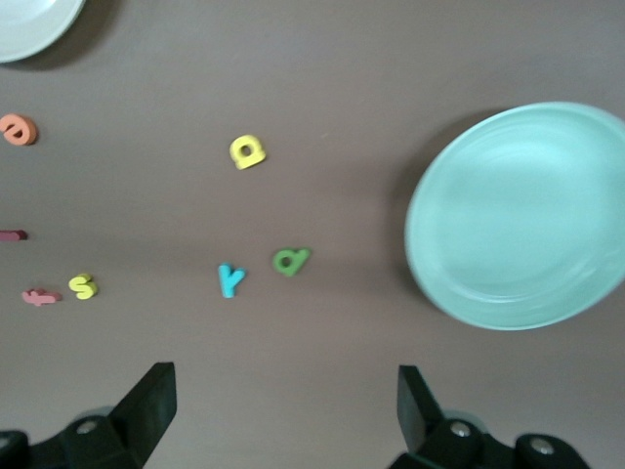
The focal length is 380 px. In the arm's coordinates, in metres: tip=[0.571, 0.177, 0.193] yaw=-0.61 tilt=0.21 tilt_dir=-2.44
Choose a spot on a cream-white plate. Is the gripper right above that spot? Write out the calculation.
Cream-white plate: at (31, 23)
Going straight down, the gripper lands at: (312, 233)
Gap right in the image ≈ -0.214 m
Gap up in the image ≈ 0.176 m
Image right, in the arm's axes = (cos(yaw), sin(yaw)) = (cos(-0.61), sin(-0.61)) = (0.820, -0.573)
Image up, in the arm's axes = (-sin(yaw), cos(yaw)) = (0.573, 0.820)
Move = gap right × image right + gap up × image up = -0.214 × (0.820, -0.573) + 0.176 × (0.573, 0.820) = (-0.075, 0.267) m
Goal = tip + move = (0.571, 0.177) + (-0.075, 0.267) = (0.496, 0.444) m
Length of the move = √((-0.075)² + 0.267²) = 0.277 m
Lined up (within 0.02 m)? 0.277 ≥ 0.02, so no
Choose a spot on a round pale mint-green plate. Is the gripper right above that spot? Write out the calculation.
Round pale mint-green plate: at (515, 224)
Going straight down, the gripper lands at: (312, 233)
Gap right in the image ≈ 0.181 m
Gap up in the image ≈ 0.012 m
Image right, in the arm's axes = (cos(yaw), sin(yaw)) = (cos(-0.61), sin(-0.61)) = (0.820, -0.573)
Image up, in the arm's axes = (-sin(yaw), cos(yaw)) = (0.573, 0.820)
Move = gap right × image right + gap up × image up = 0.181 × (0.820, -0.573) + 0.012 × (0.573, 0.820) = (0.155, -0.094) m
Goal = tip + move = (0.571, 0.177) + (0.155, -0.094) = (0.726, 0.083) m
Length of the move = √(0.155² + (-0.094)²) = 0.181 m
Lined up (within 0.02 m)? 0.181 ≥ 0.02, so no
